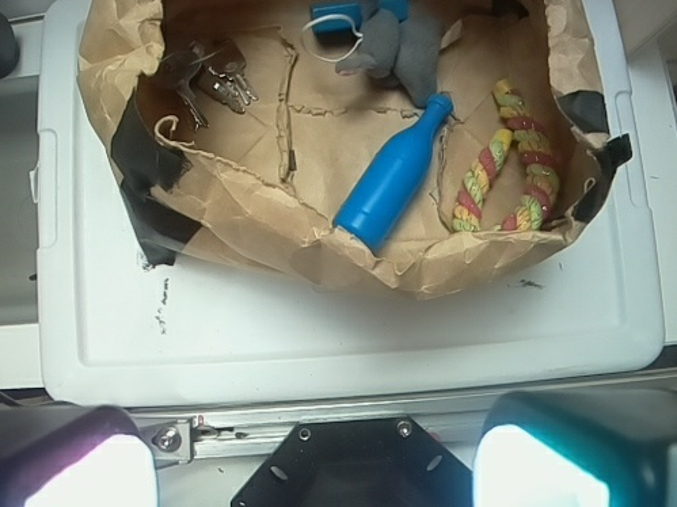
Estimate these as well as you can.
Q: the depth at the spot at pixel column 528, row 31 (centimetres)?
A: 30.0 centimetres or so.
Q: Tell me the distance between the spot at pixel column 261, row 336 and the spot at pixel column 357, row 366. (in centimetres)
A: The distance is about 6.5 centimetres.
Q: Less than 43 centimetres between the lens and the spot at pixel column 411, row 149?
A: Yes
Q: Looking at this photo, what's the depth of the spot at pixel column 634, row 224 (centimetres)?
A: That's 31.5 centimetres.
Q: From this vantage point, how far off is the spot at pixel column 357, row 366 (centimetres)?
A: Estimated at 28.8 centimetres.
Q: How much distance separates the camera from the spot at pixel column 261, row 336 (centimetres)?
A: Close to 28.6 centimetres.
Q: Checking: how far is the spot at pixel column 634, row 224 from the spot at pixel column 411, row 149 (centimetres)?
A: I get 16.7 centimetres.
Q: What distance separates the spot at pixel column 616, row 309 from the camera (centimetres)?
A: That's 30.6 centimetres.
